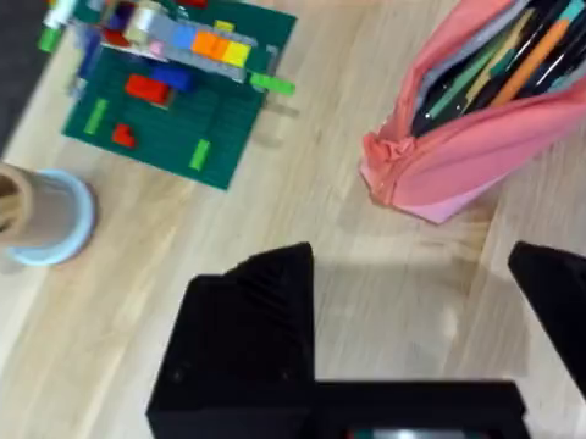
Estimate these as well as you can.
the spot at x=10, y=129 depth estimate	1431 mm
depth reading for the spot at x=62, y=410	347 mm
the spot at x=459, y=373 vs the spot at x=332, y=144 farther	The spot at x=332, y=144
